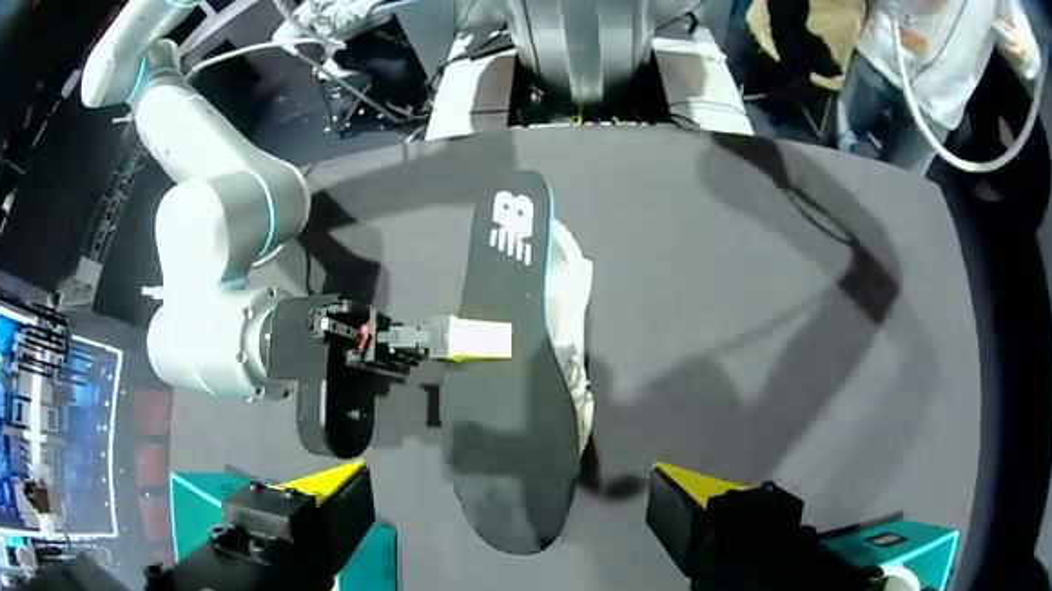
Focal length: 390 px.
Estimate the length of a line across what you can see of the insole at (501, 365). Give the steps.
Real size ~ 7.1 cm
Endpoints: (449, 371), (555, 359)
Size in pixels = sqrt((555 - 449)**2 + (371 - 359)**2) = 107 px
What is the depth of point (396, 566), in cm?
43.1
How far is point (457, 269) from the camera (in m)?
0.520
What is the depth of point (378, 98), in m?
1.536
